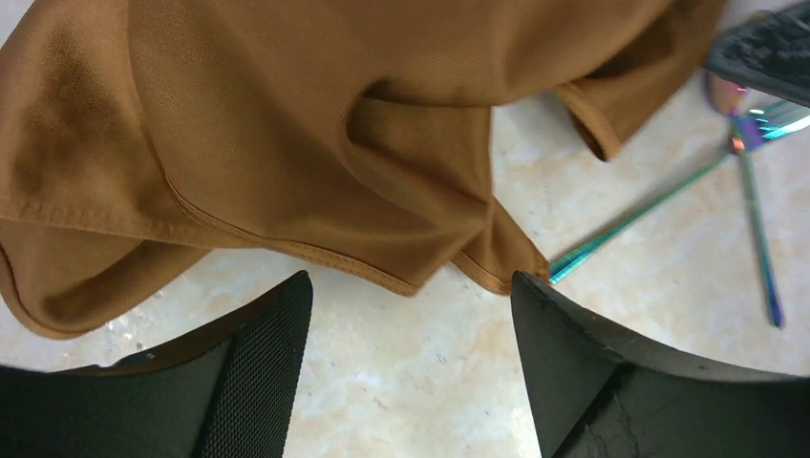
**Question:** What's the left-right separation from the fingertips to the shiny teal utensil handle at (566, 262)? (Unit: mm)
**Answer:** right by 86

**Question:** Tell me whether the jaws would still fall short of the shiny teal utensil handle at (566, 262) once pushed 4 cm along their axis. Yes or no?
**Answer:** yes

